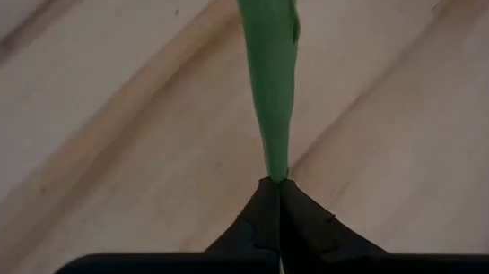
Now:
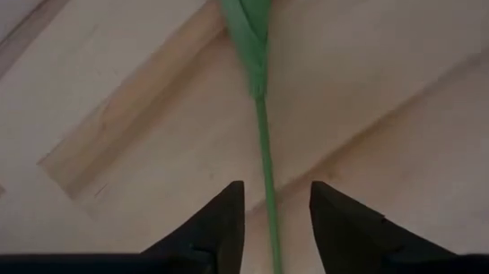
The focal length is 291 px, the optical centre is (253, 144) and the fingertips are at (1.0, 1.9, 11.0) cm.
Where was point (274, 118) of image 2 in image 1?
[225, 157]
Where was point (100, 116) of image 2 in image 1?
[38, 180]
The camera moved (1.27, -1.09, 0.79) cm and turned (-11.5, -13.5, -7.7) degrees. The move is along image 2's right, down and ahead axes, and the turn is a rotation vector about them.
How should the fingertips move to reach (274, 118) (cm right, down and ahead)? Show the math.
Same point in image 1: (225, 157)
Lens distortion: small
Without the rotation = (225, 157) rotated by (11.5, 13.5, 7.7) degrees = (297, 99)
Disparity in x = 297 - 274 = 23 px
Pixels from centre = 297 - 253 = 44 px
Depth = (focal length · move right - pixels from centre · move ahead) / disparity = (291 · 1.27 - 44 · 0.79) / 23 = (369.57 - 34.76) / 23 = 334.81 / 23 = 14.6 cm
Right of the camera = (x - centre x) · depth / focal length = (274 - 253) · 14.6 / 291 = 1.1 cm
Down from the camera = (y - centre y) · depth / focal length = (118 - 144) · 14.6 / 291 = -1.3 cm
From the fingertips = (right, down, depth) - fingertips = (1.1, -1.3, 14.6) - (1.0, 1.9, 11.0) = (0.1, -3.2, 3.6) cm
Between the fingers? no
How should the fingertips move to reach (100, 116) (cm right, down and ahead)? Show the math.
Same point in image 1: (38, 180)
Lens distortion: small
Without the rotation = (38, 180) rotated by (11.5, 13.5, 7.7) degrees = (130, 99)
Disparity in x = 130 - 100 = 30 px
Pixels from centre = 130 - 253 = -123 px
Depth = (focal length · move right - pixels from centre · move ahead) / disparity = (291 · 1.27 - (-123) · 0.79) / 30 = (369.57 - (-97.17)) / 30 = 466.74 / 30 = 15.6 cm
Right of the camera = (x - centre x) · depth / focal length = (100 - 253) · 15.6 / 291 = -8.2 cm
Down from the camera = (y - centre y) · depth / focal length = (116 - 144) · 15.6 / 291 = -1.5 cm
From the fingertips = (right, down, depth) - fingertips = (-8.2, -1.5, 15.6) - (1.0, 1.9, 11.0) = (-9.2, -3.4, 4.6) cm
Between the fingers? no
